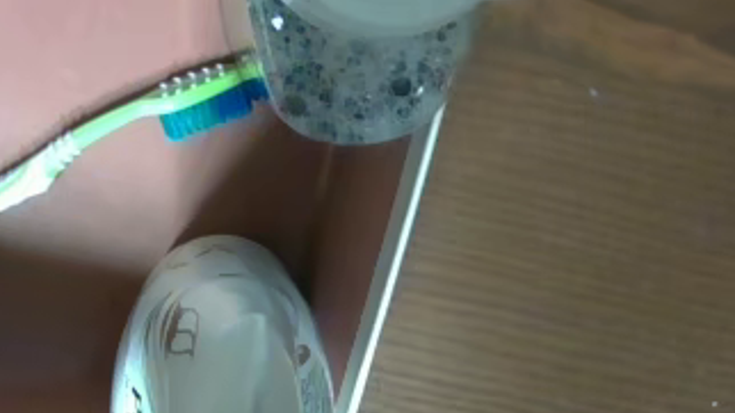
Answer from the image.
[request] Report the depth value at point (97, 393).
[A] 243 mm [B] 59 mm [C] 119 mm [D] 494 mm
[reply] A
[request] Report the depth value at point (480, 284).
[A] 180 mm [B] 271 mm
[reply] B
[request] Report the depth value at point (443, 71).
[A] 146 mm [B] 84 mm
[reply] A
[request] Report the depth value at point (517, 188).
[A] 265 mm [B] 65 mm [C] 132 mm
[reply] A
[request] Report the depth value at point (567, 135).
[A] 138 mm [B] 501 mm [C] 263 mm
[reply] C
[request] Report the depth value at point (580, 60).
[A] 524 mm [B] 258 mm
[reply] B
